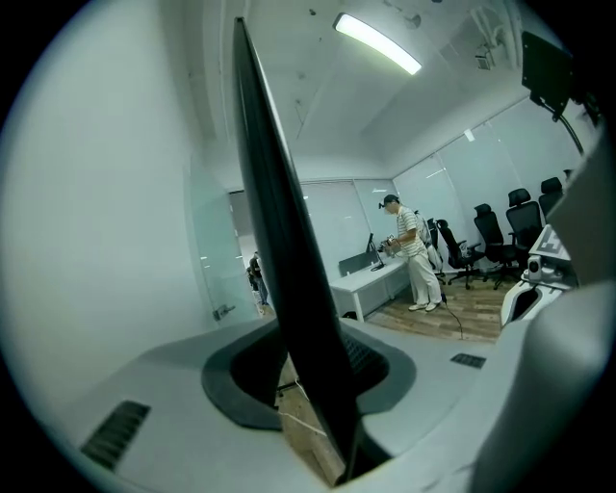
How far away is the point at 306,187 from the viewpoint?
6.944ft

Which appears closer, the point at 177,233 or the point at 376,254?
the point at 177,233

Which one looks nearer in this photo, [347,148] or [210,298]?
[210,298]

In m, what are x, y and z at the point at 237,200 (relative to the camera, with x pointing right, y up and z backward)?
(-1.082, 0.643, -2.019)

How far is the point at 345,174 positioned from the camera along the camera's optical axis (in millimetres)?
2362

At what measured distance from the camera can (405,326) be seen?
1.473m

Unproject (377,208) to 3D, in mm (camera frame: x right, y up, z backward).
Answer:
(1302, 660, -2557)

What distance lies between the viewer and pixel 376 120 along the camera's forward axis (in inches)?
98.09

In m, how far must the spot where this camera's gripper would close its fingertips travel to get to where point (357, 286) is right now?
1.632

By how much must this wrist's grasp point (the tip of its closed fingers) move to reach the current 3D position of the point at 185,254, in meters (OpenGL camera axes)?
(-0.754, -0.016, -0.611)

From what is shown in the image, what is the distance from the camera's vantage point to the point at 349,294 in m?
1.534

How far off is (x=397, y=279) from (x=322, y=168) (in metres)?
2.366

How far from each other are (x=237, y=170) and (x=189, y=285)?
167.3 cm

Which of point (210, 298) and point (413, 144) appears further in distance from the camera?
point (413, 144)

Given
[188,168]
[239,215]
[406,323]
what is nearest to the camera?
[188,168]

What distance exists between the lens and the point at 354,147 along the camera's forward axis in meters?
2.556

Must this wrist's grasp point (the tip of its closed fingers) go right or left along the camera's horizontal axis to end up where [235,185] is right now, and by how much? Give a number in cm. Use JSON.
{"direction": "left", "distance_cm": 97.8}

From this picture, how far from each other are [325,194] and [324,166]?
0.528m

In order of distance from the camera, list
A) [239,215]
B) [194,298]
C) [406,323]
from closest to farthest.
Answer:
[194,298] < [406,323] < [239,215]

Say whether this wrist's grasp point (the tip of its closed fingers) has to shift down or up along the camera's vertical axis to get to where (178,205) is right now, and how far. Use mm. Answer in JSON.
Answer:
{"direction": "up", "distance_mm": 304}

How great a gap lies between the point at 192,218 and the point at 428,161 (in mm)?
3638

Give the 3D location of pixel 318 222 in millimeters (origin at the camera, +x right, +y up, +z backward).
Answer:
(135, 300, -2111)

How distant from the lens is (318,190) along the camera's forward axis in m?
2.174

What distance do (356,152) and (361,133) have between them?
2.408ft

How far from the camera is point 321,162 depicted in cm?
223.7

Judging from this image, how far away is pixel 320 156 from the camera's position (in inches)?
88.28

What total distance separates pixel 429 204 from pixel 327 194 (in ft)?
6.962
